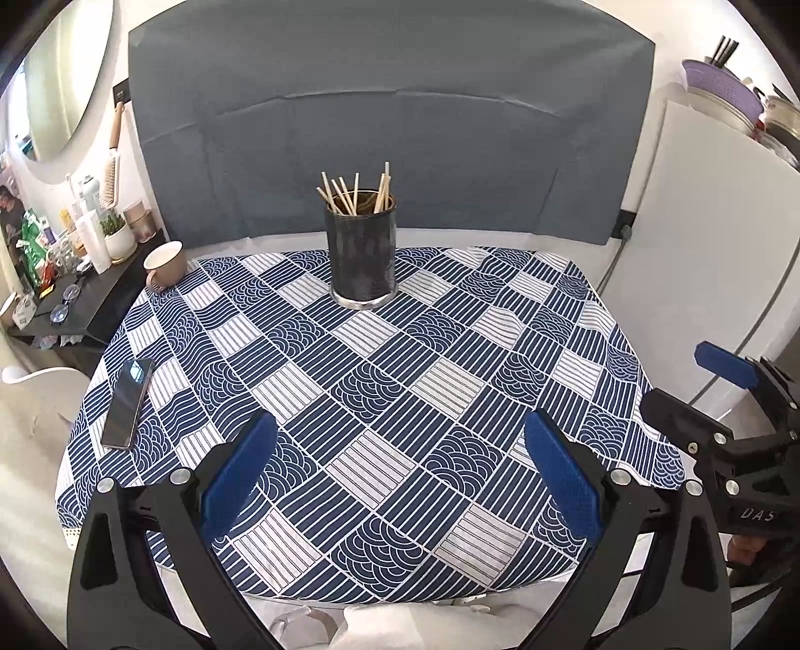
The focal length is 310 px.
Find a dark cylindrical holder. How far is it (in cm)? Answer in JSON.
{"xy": [360, 250], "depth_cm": 41.9}
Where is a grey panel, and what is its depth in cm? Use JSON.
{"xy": [390, 125], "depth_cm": 49.2}
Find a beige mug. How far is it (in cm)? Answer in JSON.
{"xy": [164, 265], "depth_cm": 47.4}
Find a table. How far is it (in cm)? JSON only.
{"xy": [500, 550], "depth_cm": 24.4}
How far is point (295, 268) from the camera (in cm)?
56.3
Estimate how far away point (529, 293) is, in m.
0.54
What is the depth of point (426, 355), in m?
0.43
